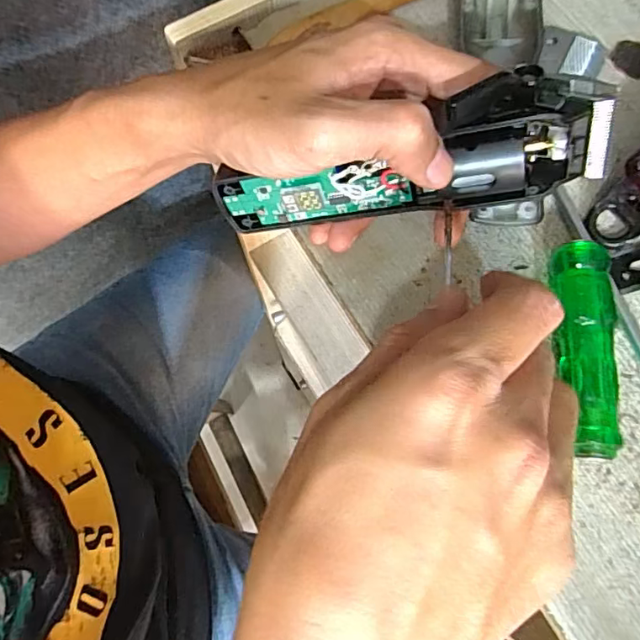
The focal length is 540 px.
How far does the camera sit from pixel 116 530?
0.364 meters

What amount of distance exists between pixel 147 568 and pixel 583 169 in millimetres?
362

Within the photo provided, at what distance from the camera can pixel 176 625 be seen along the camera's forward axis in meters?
0.456

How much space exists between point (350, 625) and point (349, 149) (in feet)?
0.497

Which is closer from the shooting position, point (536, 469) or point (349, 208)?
point (536, 469)

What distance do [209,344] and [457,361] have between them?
492 millimetres

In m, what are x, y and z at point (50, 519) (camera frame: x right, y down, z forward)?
(-0.155, 0.114, 0.317)

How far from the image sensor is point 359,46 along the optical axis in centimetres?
20.8

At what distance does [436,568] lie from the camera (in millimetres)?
141

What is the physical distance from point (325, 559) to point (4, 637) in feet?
0.672

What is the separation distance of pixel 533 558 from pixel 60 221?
28.9cm

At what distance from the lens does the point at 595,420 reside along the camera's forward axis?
0.219 m

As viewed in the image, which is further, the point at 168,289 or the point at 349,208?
the point at 168,289

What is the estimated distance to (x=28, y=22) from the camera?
47.1cm

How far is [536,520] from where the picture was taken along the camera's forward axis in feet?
0.498

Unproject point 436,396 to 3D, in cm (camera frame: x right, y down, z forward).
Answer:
(3.2, 2.0, 14.5)

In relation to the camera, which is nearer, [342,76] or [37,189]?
[342,76]

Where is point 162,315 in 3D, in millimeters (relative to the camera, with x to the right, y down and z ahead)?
(-172, -5, 589)

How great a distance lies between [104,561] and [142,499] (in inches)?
1.92

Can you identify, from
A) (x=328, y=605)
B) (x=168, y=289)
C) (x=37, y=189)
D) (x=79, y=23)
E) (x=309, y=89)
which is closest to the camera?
(x=328, y=605)

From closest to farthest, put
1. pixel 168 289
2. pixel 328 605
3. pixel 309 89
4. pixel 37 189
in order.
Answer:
pixel 328 605 → pixel 309 89 → pixel 37 189 → pixel 168 289

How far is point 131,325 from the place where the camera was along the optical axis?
0.571m

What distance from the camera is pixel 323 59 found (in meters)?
0.207
